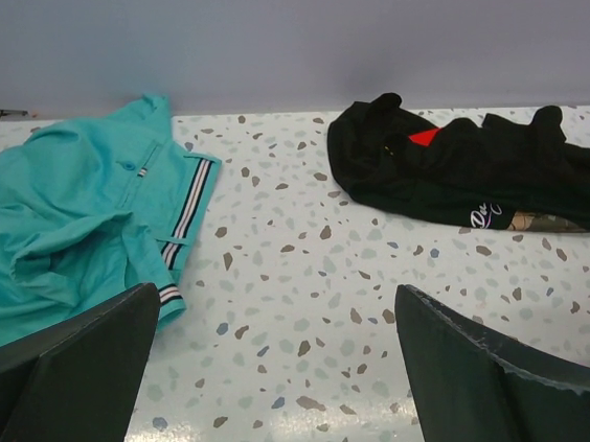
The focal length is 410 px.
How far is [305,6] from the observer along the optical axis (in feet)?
1.93

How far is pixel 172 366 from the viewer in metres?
0.44

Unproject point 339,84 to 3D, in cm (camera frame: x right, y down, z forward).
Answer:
(7.5, -23.2, 69.3)

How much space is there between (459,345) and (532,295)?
509 millimetres

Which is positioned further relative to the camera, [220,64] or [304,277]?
[220,64]

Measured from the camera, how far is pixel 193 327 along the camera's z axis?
46.4 centimetres

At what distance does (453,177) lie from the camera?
1.945ft

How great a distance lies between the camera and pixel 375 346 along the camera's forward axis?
0.47 m

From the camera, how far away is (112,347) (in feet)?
0.36

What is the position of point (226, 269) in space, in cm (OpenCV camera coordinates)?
(-8.6, 6.1, 51.2)

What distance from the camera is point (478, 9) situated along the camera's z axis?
617 millimetres

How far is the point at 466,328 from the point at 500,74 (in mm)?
753

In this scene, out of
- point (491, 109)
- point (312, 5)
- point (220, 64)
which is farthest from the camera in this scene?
point (491, 109)

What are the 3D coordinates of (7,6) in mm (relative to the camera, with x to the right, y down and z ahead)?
(-382, -285, 546)

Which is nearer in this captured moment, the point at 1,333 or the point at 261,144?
the point at 1,333

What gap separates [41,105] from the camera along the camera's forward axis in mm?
667

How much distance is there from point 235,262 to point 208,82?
322 mm

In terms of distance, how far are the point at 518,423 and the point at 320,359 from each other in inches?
15.82

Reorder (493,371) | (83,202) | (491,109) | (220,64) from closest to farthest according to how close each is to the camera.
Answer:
1. (493,371)
2. (83,202)
3. (220,64)
4. (491,109)

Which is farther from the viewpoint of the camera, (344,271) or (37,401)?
(344,271)

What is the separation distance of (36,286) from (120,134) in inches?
10.48

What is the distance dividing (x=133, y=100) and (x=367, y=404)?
1.900 ft

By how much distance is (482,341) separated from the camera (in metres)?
0.09
